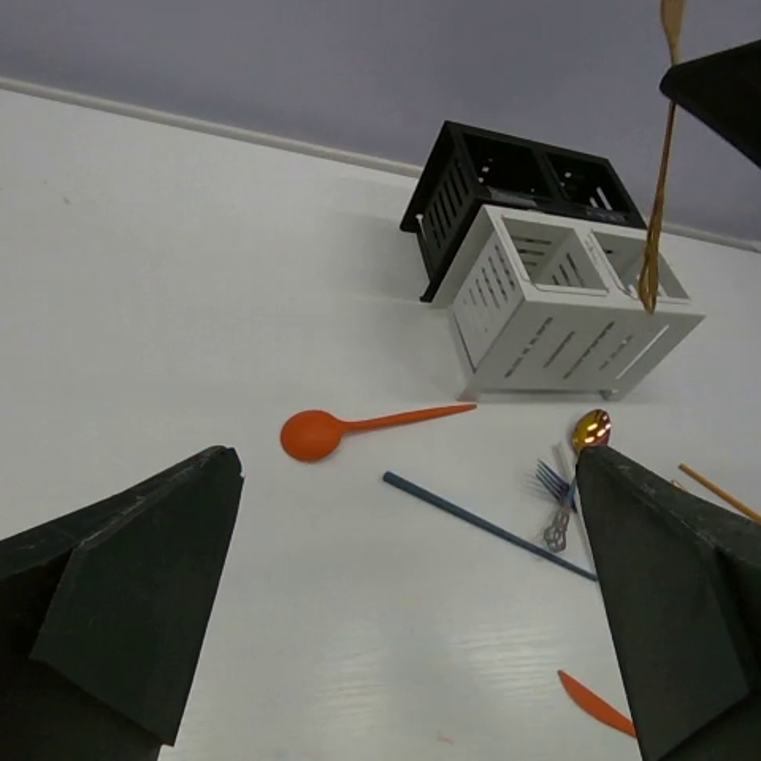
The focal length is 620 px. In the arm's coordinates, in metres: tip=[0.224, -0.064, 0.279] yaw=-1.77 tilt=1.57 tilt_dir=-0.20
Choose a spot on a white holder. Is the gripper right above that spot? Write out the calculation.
White holder: pixel (571, 303)
Going straight down, the gripper lands at: (252, 705)
Offset right in the picture ≈ 0.172 m
Offset up in the picture ≈ 0.261 m
Picture right, in the arm's axes = (cos(yaw), sin(yaw)) = (cos(-1.77), sin(-1.77)) = (-0.198, -0.980)
Picture up, in the arm's axes = (-sin(yaw), cos(yaw)) = (0.980, -0.198)
Move = offset right × picture right + offset up × picture up = 0.172 × (-0.198, -0.980) + 0.261 × (0.980, -0.198) = (0.222, -0.220) m
Target = tip + move = (0.224, -0.064) + (0.222, -0.220) = (0.446, -0.284) m
Distance to move = √(0.222² + (-0.220)²) = 0.313 m
Lined up (within 0.02 m)? 0.313 ≥ 0.02, so no
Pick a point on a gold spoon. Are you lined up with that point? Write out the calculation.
Gold spoon: pixel (590, 430)
Going straight down, the gripper lands at: (252, 705)
Offset right in the picture ≈ 0.254 m
Offset up in the picture ≈ 0.241 m
Picture right, in the arm's axes = (cos(yaw), sin(yaw)) = (cos(-1.77), sin(-1.77)) = (-0.198, -0.980)
Picture up, in the arm's axes = (-sin(yaw), cos(yaw)) = (0.980, -0.198)
Move = offset right × picture right + offset up × picture up = 0.254 × (-0.198, -0.980) + 0.241 × (0.980, -0.198) = (0.186, -0.297) m
Target = tip + move = (0.224, -0.064) + (0.186, -0.297) = (0.410, -0.361) m
Distance to move = √(0.186² + (-0.297)²) = 0.350 m
Lined up (within 0.02 m)? 0.350 ≥ 0.02, so no
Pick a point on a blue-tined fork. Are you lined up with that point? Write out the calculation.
Blue-tined fork: pixel (555, 481)
Going straight down, the gripper lands at: (252, 705)
Offset right in the picture ≈ 0.221 m
Offset up in the picture ≈ 0.190 m
Picture right, in the arm's axes = (cos(yaw), sin(yaw)) = (cos(-1.77), sin(-1.77)) = (-0.198, -0.980)
Picture up, in the arm's axes = (-sin(yaw), cos(yaw)) = (0.980, -0.198)
Move = offset right × picture right + offset up × picture up = 0.221 × (-0.198, -0.980) + 0.190 × (0.980, -0.198) = (0.142, -0.254) m
Target = tip + move = (0.224, -0.064) + (0.142, -0.254) = (0.366, -0.318) m
Distance to move = √(0.142² + (-0.254)²) = 0.291 m
Lined up (within 0.02 m)? 0.291 ≥ 0.02, so no
